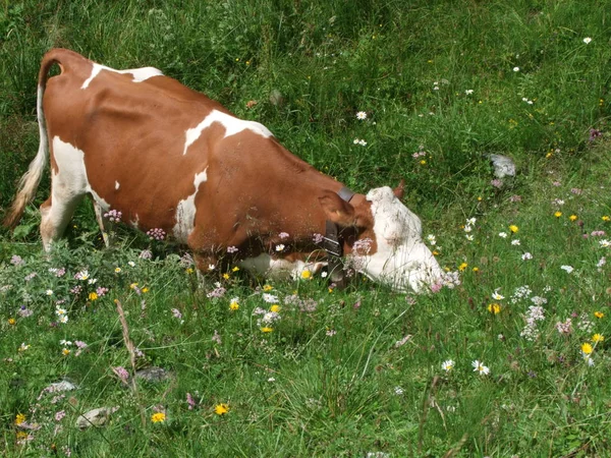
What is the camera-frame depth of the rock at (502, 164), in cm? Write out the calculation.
Edges: (492, 166), (516, 166)
Physical span parallel to the image plane ≈ 17.6 cm
Span in the image = 516 − 492 = 24 px
Focal length ≈ 1710 px
Depth = focal length × physical span ÷ span in the image = 1710 × 17.6 ÷ 24 = 1254.0 cm
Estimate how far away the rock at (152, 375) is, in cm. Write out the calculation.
Edges: (135, 374), (172, 374)
Physical span parallel to the image plane ≈ 16.7 cm
Span in the image = 172 − 135 = 37 px
Depth = focal length × physical span ÷ span in the image = 1710 × 16.7 ÷ 37 = 771.8 cm
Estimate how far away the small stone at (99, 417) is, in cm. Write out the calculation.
Edges: (77, 418), (117, 410)
Physical span parallel to the image plane ≈ 16.5 cm
Span in the image = √((117 − 77)² + (418 − 410)²) = 41 px
Depth = focal length × physical span ÷ span in the image = 1710 × 16.5 ÷ 41 = 688.2 cm
